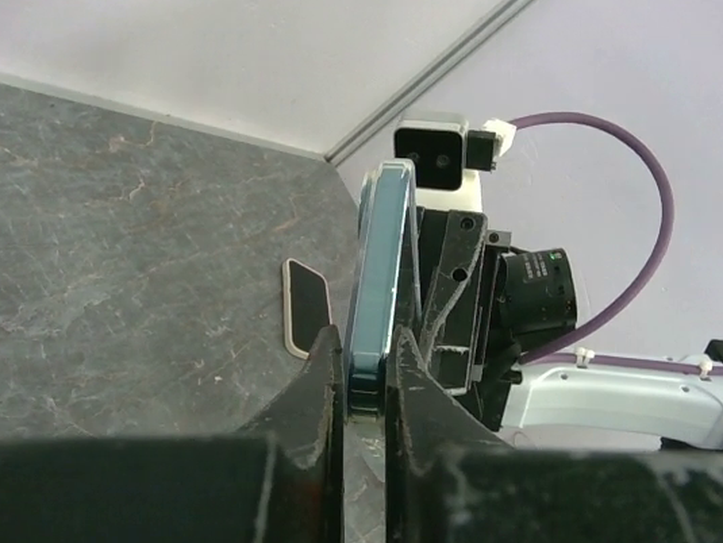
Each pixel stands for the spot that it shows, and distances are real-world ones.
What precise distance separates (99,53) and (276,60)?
0.240 metres

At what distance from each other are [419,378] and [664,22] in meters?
0.927

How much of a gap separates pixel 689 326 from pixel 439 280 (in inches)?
27.84

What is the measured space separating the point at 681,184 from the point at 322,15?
59.2 centimetres

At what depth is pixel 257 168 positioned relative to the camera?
81.4 cm

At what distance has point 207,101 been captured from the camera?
0.753m

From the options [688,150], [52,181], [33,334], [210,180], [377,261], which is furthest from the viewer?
[688,150]

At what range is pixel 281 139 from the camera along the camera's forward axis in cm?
92.3

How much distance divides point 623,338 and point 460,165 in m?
0.668

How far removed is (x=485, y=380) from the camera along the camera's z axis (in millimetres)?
389

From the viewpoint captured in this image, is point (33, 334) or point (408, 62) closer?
point (33, 334)

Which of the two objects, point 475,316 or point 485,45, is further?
point 485,45

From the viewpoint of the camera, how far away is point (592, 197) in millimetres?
858

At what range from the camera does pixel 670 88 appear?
0.798 meters

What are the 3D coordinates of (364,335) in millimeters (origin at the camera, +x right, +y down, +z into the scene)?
(1, 14, 119)

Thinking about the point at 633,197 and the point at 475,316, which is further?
the point at 633,197

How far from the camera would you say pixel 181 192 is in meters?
0.647

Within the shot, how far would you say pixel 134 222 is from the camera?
1.844 feet

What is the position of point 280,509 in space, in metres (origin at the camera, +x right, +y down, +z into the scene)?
(-0.006, 0.018, 0.039)

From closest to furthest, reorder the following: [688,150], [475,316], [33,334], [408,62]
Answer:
[475,316] → [33,334] → [688,150] → [408,62]

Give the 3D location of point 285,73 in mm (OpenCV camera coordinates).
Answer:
(-113, -296, 789)

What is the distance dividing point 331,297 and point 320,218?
16.8 centimetres

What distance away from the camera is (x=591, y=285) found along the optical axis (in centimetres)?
86.5
